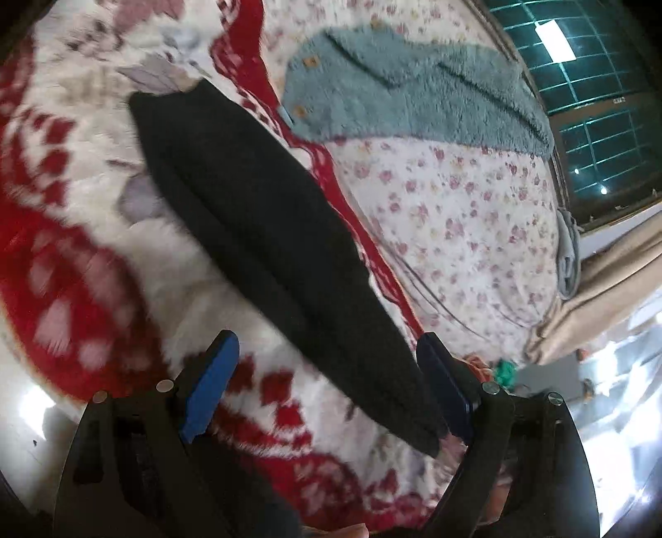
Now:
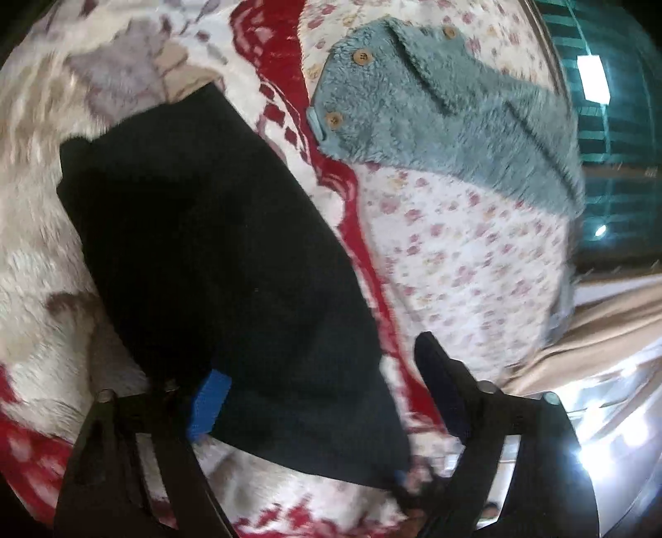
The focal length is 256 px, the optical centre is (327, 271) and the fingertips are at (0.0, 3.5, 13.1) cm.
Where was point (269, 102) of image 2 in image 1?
[244, 98]
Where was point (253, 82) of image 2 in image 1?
[231, 88]
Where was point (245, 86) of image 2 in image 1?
[226, 90]
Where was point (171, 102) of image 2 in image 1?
[183, 92]
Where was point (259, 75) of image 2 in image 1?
[236, 85]
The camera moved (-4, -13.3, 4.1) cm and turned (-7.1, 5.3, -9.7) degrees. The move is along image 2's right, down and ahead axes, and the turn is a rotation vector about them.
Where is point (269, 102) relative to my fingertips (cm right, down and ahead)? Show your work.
Match in image 1: (244, 98)
Lens distortion: too large to triangulate
Estimated depth ≈ 20.9 cm
Right of the camera ≈ -5.8 cm
Down from the camera ≈ -16.8 cm
Offset = (right, down, depth) - fingertips = (-5.8, -16.8, 20.9) - (0.0, 3.5, 13.1) = (-5.8, -20.3, 7.8) cm
Between the fingers? no
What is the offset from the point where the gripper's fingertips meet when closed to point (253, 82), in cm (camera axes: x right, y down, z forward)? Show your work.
Match in image 1: (231, 88)
Lens distortion: too large to triangulate
Estimated depth ≈ 19.1 cm
Right of the camera ≈ -7.2 cm
Down from the camera ≈ -18.3 cm
Offset = (right, down, depth) - fingertips = (-7.2, -18.3, 19.1) - (0.0, 3.5, 13.1) = (-7.2, -21.8, 6.0) cm
Between the fingers? no
